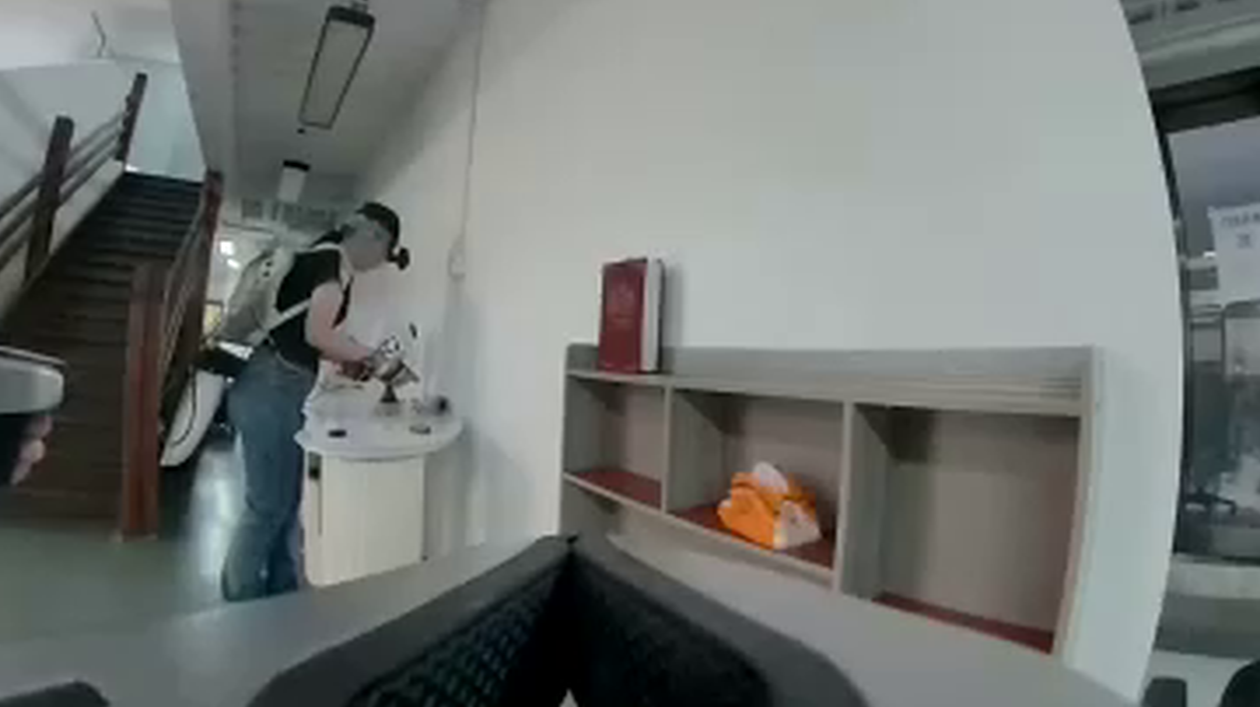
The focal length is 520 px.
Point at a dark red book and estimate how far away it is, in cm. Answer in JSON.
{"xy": [628, 281], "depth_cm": 104.1}
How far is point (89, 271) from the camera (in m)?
3.62
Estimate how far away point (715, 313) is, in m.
0.94
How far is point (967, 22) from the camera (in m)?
0.58
